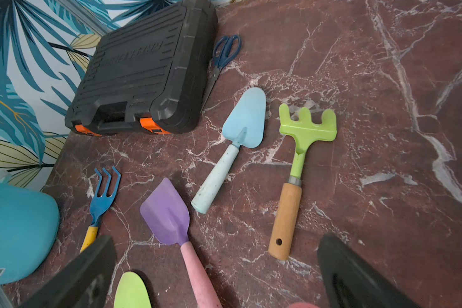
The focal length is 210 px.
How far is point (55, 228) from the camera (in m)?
0.48
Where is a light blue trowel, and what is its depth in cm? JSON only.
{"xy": [244, 123], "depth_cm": 34.0}
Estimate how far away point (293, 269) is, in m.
0.24
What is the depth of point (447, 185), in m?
0.21
